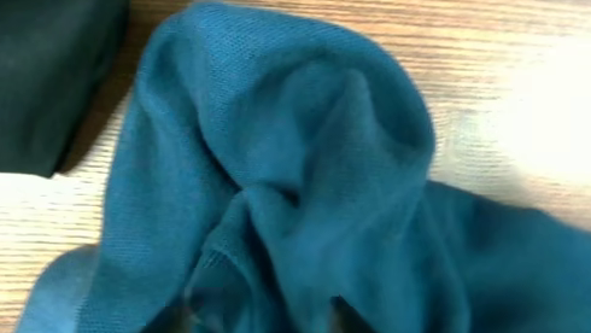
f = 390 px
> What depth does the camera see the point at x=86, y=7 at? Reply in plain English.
I'd say 91 mm.
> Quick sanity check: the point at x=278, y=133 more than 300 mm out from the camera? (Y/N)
N
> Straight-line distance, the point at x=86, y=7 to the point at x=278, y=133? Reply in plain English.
Just about 65 mm.
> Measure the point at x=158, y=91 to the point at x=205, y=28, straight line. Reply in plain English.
It's about 27 mm.
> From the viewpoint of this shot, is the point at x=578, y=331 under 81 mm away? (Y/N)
N
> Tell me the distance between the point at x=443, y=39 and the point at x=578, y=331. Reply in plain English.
I'd say 151 mm.
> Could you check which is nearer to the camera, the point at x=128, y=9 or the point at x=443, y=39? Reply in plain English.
I'd say the point at x=128, y=9.
